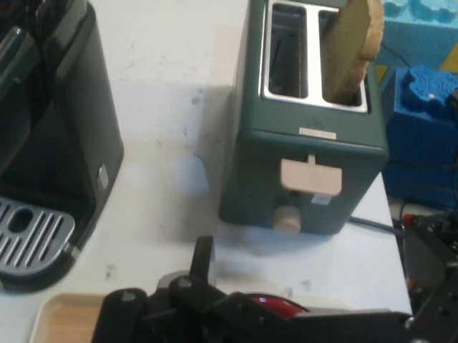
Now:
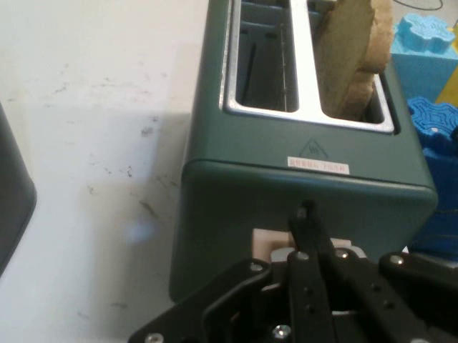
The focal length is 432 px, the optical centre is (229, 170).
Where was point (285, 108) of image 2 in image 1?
[299, 95]
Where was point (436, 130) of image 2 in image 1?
[433, 96]
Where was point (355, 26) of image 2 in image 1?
[349, 38]
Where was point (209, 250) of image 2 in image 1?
[248, 184]
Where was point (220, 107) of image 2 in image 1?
[259, 95]
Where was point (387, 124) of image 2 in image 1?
[364, 107]
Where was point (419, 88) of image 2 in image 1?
[426, 54]
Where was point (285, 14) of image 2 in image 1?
[302, 21]
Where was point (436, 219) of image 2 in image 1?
[430, 173]
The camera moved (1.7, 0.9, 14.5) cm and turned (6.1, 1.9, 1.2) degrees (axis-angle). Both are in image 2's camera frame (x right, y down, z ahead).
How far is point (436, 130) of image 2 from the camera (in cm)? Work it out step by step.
In image 1: (433, 96)
Lens distortion: small
Corrected for the turn = (433, 96) rotated by (-6.1, -1.9, -1.2) degrees = (412, 139)
Parallax in x = 412 - 436 = -24 px
Pixels from centre = 412 - 229 = 183 px
Depth = (focal length * move right - pixels from centre * move ahead) / parallax = (432 * 1.7 - 183 * 14.5) / (-24) = (734.4 - 2653.5) / (-24) = -1919.1 / (-24) = 80.0 cm
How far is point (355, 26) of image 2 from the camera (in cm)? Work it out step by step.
In image 1: (349, 38)
Lens distortion: small
Corrected for the turn = (349, 38) rotated by (-6.1, -1.9, -1.2) degrees = (329, 86)
Parallax in y = 86 - 26 = 60 px
Pixels from centre = 86 - 170 = -84 px
Depth = (focal length * move down - pixels from centre * move ahead) / parallax = (432 * 0.9 - (-84) * 14.5) / 60 = (388.8 - (-1218)) / 60 = 1606.8 / 60 = 26.8 cm
